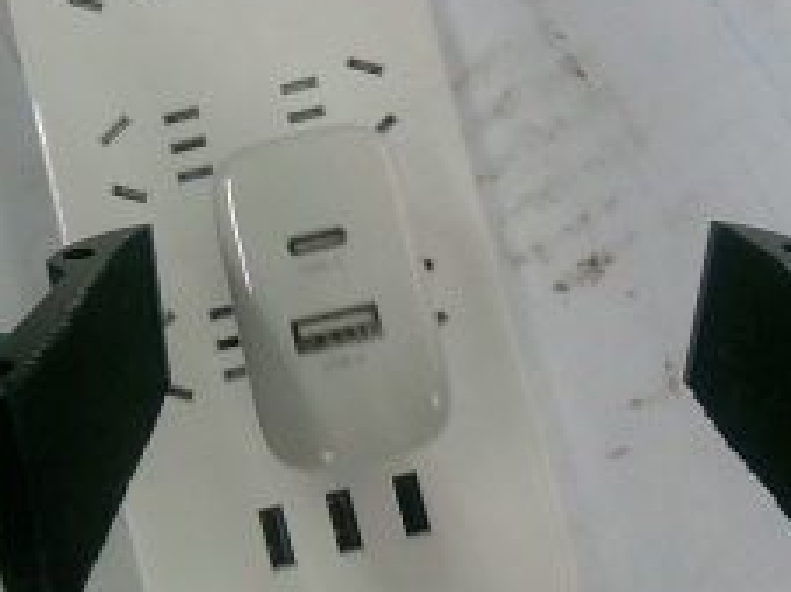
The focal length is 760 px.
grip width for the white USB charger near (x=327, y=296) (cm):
3.8
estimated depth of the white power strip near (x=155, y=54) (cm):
16.0
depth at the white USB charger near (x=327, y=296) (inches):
6.1
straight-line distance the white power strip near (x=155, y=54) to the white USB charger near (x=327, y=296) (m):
0.063
